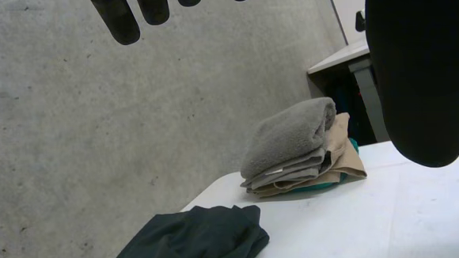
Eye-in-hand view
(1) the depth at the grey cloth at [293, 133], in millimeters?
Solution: ~585 mm
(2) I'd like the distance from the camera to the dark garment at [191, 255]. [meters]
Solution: ~0.395 m
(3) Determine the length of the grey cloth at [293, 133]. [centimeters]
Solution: ~20.9 cm
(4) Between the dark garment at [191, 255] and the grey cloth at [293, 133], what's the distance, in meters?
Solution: ~0.285 m
